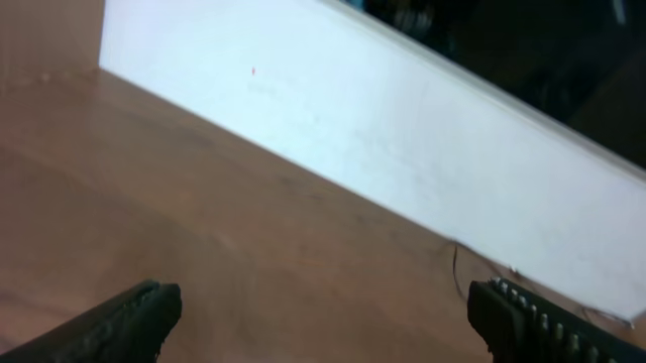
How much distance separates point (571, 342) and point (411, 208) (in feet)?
2.698

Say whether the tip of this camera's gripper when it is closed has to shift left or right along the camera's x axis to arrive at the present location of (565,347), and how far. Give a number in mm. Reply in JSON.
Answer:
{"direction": "right", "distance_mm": 47}

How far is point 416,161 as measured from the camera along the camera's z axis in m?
0.800

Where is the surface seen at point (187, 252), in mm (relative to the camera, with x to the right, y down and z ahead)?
(-209, 107, 493)

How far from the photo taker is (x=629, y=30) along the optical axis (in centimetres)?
71.5

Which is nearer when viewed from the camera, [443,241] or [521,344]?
[521,344]

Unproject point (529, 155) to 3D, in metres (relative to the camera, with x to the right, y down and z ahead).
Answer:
(0.476, -0.061, 0.761)

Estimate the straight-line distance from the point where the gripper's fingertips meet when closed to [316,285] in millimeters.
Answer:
480

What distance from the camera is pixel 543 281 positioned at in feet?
3.046

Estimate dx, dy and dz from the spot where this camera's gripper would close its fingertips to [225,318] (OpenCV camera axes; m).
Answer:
(-0.134, 0.149, 0.342)

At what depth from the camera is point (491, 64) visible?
2.534 feet

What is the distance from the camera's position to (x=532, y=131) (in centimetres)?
73.4

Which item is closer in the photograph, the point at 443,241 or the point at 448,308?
the point at 448,308

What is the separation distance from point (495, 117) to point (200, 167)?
25.49 inches

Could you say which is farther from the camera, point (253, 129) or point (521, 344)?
point (253, 129)

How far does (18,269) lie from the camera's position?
375 mm

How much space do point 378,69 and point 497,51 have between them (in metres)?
0.295

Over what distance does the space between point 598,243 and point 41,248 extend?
1.160m

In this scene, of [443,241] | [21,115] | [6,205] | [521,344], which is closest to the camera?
[521,344]

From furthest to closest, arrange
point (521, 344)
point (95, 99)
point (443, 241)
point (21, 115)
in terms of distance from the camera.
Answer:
point (443, 241)
point (95, 99)
point (21, 115)
point (521, 344)

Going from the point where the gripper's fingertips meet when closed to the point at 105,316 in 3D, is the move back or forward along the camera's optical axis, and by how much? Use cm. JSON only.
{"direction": "back", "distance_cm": 2.7}

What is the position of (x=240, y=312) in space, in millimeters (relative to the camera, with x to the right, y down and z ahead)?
(-119, 182, 455)

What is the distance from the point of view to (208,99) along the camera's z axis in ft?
2.592

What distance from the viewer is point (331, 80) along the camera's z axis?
733mm

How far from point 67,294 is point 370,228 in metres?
0.559

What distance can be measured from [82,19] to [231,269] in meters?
0.617

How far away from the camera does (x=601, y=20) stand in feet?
2.329
